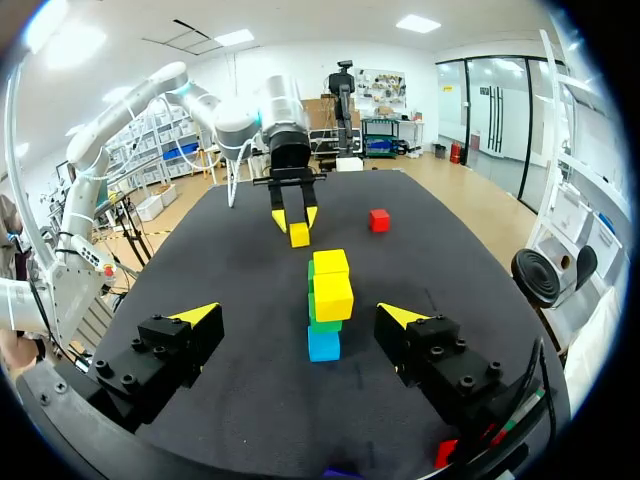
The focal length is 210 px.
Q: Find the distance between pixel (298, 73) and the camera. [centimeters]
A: Seen from the camera, pixel (298, 73) lies at a depth of 326.5 cm.
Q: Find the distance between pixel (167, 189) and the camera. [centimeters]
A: Seen from the camera, pixel (167, 189) lies at a depth of 276.8 cm.
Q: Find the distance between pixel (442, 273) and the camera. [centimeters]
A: Seen from the camera, pixel (442, 273) lies at a depth of 27.0 cm.
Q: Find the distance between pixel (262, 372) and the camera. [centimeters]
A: Seen from the camera, pixel (262, 372) lies at a depth of 18.2 cm.
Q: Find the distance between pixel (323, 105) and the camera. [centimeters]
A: Seen from the camera, pixel (323, 105) lies at a depth of 341.1 cm.
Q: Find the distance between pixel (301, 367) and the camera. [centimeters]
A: Seen from the camera, pixel (301, 367) lies at a depth of 18.5 cm.
